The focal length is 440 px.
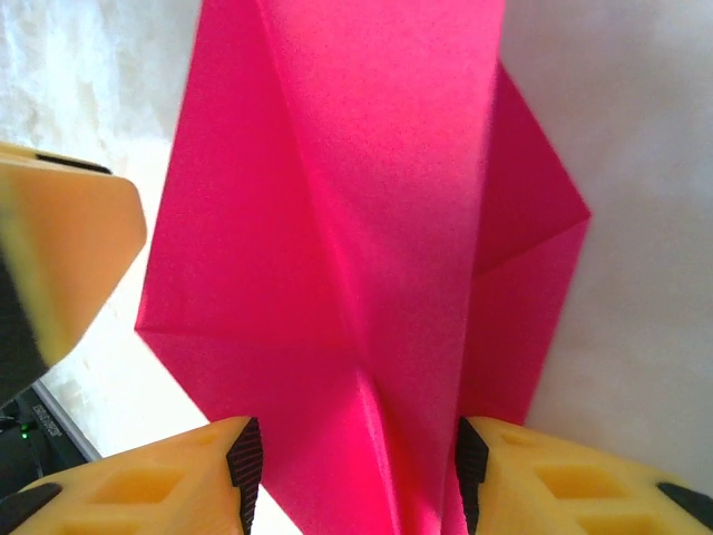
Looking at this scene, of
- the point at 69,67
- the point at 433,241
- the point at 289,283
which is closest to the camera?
the point at 433,241

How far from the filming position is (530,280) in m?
0.086

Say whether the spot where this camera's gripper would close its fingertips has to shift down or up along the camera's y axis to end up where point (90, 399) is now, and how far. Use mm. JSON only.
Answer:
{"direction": "down", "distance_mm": 44}

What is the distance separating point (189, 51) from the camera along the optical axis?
148mm

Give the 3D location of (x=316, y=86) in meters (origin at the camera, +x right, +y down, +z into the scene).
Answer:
(-0.009, -0.044, 0.104)

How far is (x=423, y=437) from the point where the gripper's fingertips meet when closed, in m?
0.018

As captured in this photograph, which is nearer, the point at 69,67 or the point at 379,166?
the point at 379,166

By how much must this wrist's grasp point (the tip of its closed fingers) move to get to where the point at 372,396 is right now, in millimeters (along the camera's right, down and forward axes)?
(4, -3, 21)

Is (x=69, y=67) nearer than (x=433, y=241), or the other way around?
(x=433, y=241)

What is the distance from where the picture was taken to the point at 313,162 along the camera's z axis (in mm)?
111

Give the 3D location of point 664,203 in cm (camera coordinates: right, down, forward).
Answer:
(5.1, -1.1, 7.2)

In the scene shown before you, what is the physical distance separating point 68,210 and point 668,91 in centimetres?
10.2

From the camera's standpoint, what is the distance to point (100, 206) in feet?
0.275

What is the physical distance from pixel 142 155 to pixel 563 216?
0.543ft

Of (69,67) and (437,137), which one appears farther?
(69,67)

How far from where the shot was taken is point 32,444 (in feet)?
1.029

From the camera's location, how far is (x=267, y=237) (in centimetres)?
11.4

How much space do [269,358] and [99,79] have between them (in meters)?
0.162

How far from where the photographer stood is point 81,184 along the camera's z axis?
0.257 feet

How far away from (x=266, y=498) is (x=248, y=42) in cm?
15.2

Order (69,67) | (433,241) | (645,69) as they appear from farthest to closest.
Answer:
1. (69,67)
2. (433,241)
3. (645,69)

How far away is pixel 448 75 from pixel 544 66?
18mm

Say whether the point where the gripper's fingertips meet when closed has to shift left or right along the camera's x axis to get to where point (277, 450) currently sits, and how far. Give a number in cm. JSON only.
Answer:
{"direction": "left", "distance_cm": 2.2}

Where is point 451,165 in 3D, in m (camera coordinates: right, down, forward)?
(0.019, -0.022, 0.089)

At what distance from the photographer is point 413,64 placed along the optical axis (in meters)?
0.090

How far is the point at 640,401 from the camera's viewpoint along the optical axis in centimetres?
7.9

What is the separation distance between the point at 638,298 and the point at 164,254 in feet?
0.344
